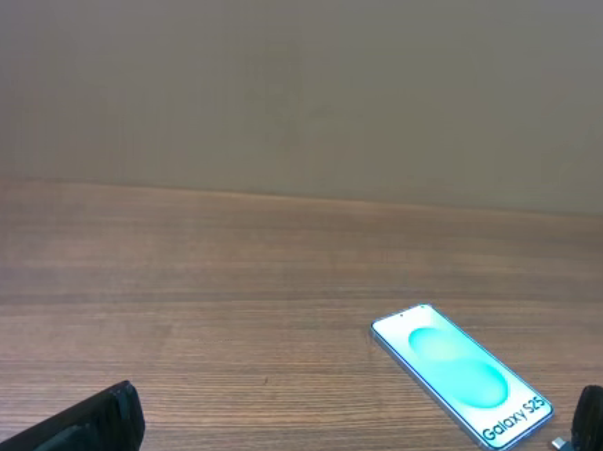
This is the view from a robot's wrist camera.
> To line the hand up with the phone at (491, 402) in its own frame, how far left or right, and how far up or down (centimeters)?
9.3 centimeters right, 17.2 centimeters down
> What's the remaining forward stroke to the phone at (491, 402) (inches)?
6.9 inches
